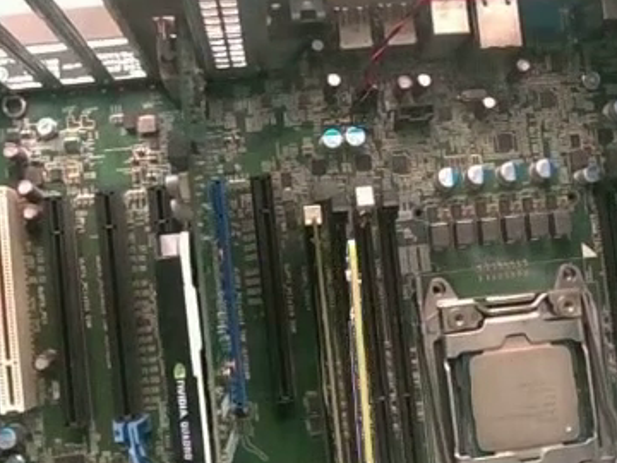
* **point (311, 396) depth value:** 274 mm.
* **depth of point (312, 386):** 274 mm.
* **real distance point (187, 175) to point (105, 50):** 70 mm.
